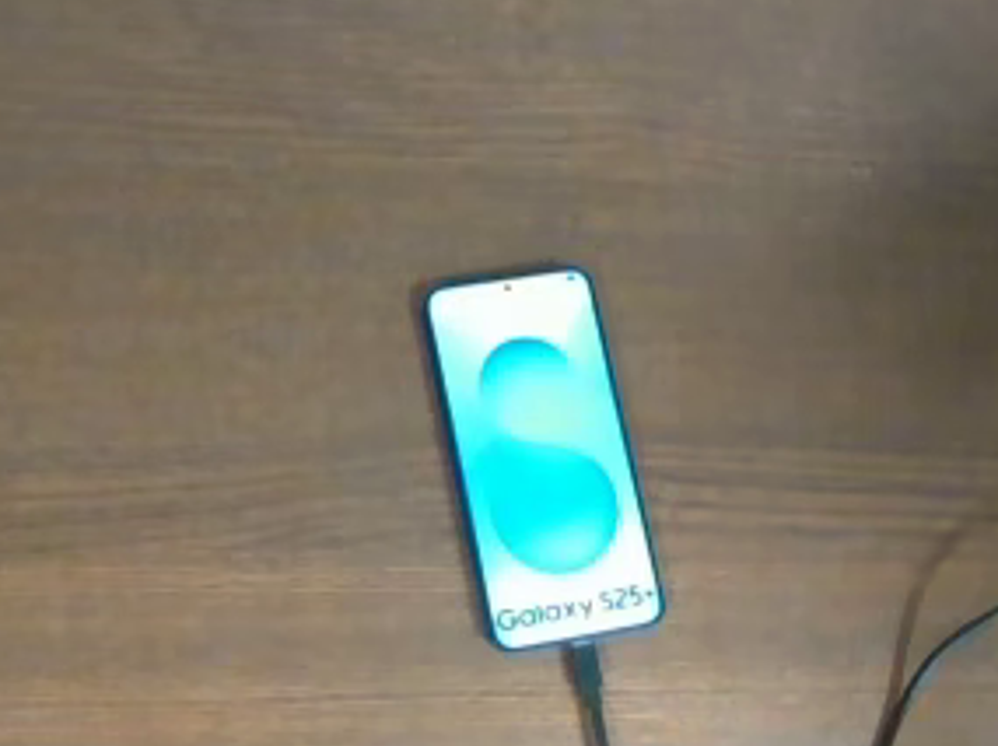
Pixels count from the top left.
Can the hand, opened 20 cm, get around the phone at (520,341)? Yes.
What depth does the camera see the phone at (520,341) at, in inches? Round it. Roughly 19 in.
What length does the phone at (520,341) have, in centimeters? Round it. Roughly 16 cm.
